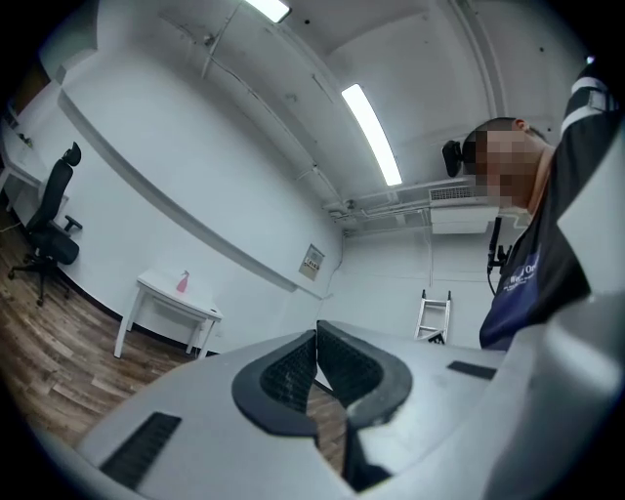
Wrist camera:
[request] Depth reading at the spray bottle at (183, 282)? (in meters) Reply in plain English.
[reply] Somewhere near 1.12 m.
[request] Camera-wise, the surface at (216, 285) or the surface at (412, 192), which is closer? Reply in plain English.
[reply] The surface at (216, 285) sits closer.
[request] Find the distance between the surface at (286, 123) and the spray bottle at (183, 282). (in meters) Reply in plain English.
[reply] It's about 2.33 m.
